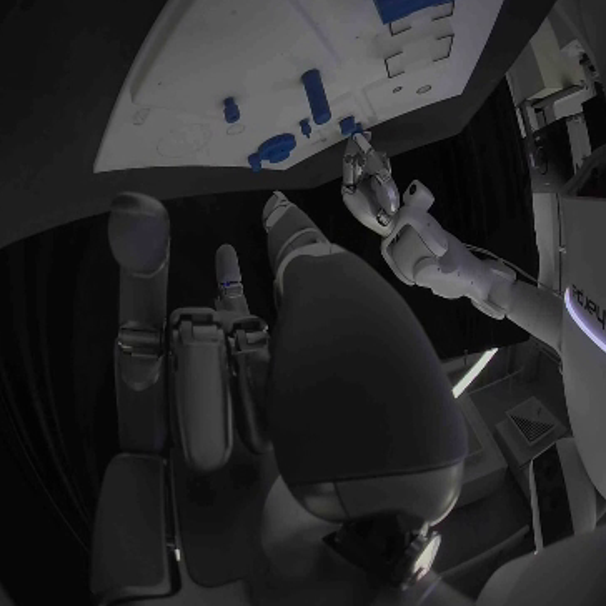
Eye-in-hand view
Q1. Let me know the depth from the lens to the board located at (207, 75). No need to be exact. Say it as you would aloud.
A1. one hundred twelve millimetres

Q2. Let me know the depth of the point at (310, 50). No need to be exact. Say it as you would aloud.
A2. one hundred twenty-five millimetres

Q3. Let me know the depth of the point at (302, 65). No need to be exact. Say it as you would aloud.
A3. one hundred thirty-nine millimetres

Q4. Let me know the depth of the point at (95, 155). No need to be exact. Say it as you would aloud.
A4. one hundred thirty-nine millimetres

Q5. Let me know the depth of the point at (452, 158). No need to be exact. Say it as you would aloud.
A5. one thousand one hundred seven millimetres

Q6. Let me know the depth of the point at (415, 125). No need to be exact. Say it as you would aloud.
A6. four hundred twenty-one millimetres

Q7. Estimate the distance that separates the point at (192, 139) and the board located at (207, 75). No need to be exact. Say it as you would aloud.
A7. one hundred ten millimetres

